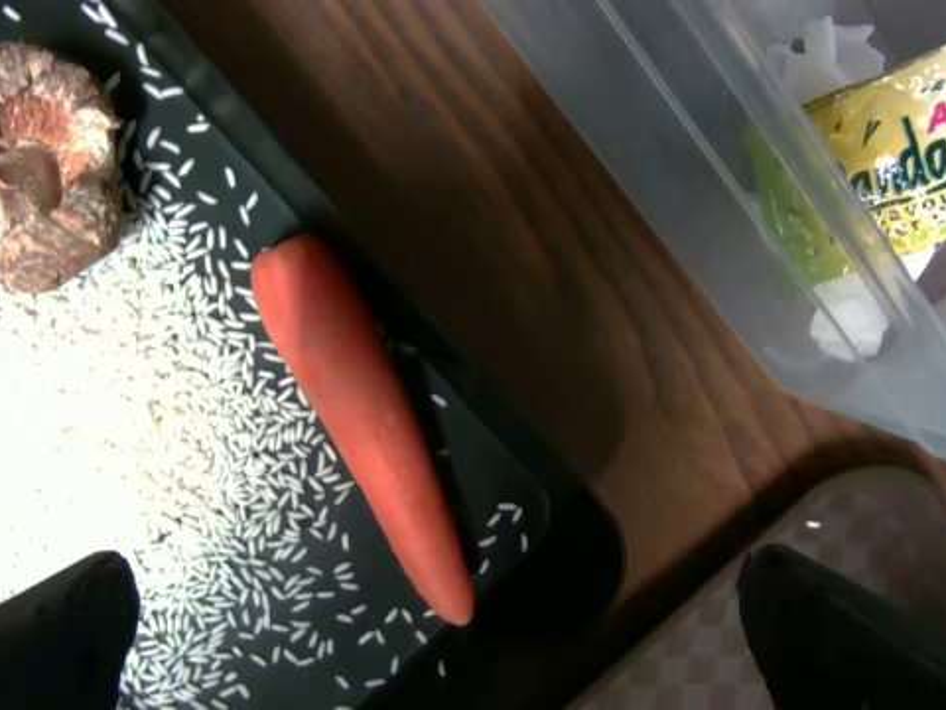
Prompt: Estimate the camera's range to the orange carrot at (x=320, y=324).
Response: That's 18.3 cm.

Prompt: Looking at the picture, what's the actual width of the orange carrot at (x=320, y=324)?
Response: About 2.5 cm across.

